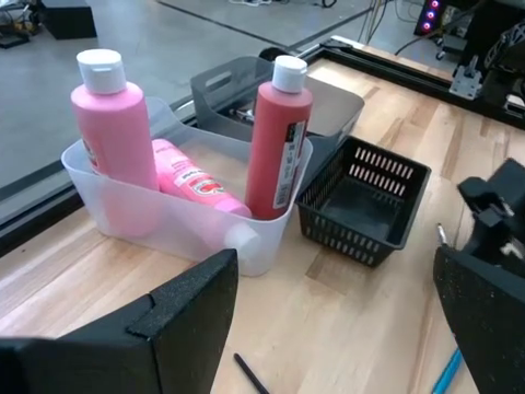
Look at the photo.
Operator: If the arm picks up objects in order from the left of the image to the right, which does it grab first, the pink bottle at x=283, y=102 or the white cap at x=101, y=66?
Robot: The white cap.
Operator: Knock the pink bottle at x=283, y=102 into the white cap at x=101, y=66: which way does the white cap at x=101, y=66 go on camera, right or left?
Robot: Left.
